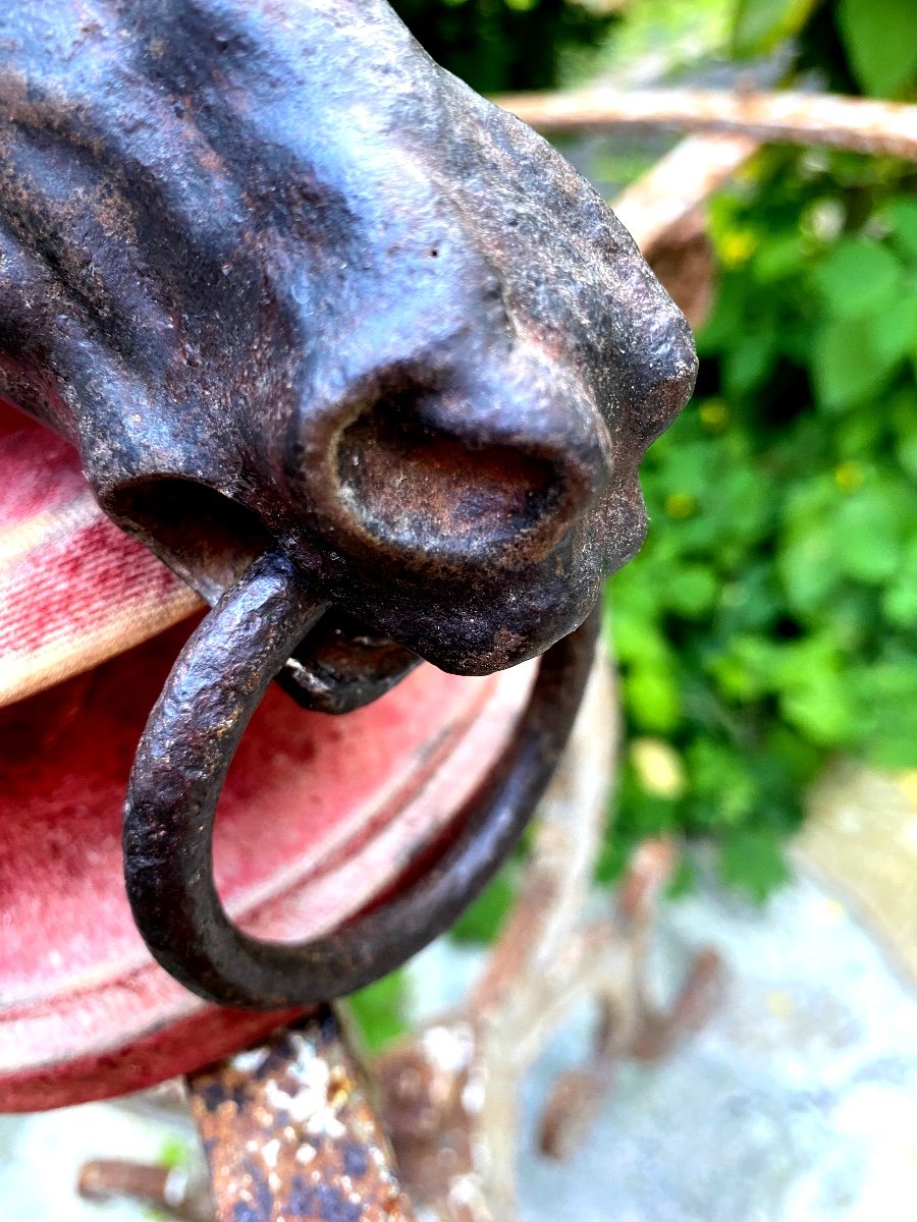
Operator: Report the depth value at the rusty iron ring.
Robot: around 9.2 inches
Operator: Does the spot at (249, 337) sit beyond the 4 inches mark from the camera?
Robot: yes
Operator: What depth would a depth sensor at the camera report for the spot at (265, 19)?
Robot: around 8.6 inches
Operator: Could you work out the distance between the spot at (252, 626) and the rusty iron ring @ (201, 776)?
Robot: around 0.9 inches
